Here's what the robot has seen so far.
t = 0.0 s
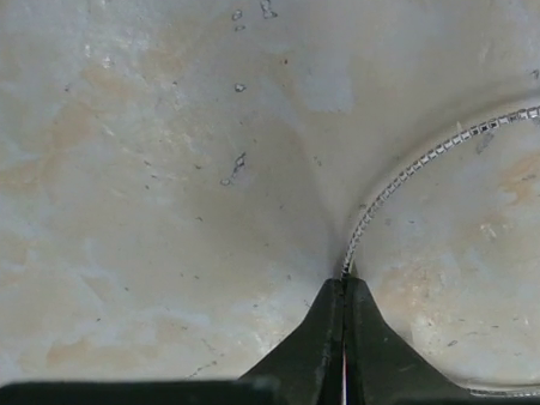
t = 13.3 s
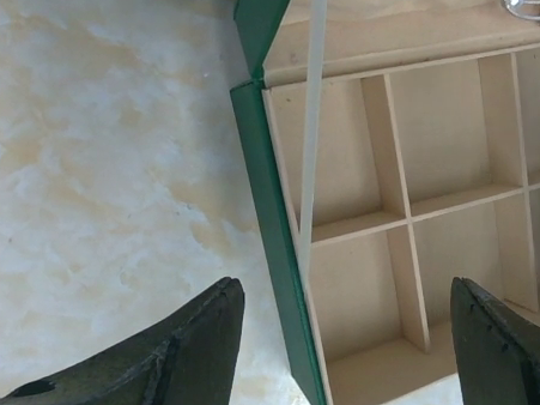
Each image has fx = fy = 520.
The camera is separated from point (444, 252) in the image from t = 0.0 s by 14 centimeters.
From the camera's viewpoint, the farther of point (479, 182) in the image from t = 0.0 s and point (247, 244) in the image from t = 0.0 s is point (247, 244) in the image from t = 0.0 s.
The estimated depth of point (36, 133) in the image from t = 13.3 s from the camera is 26 centimeters.
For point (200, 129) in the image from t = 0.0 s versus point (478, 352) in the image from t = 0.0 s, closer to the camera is point (200, 129) in the image from t = 0.0 s.
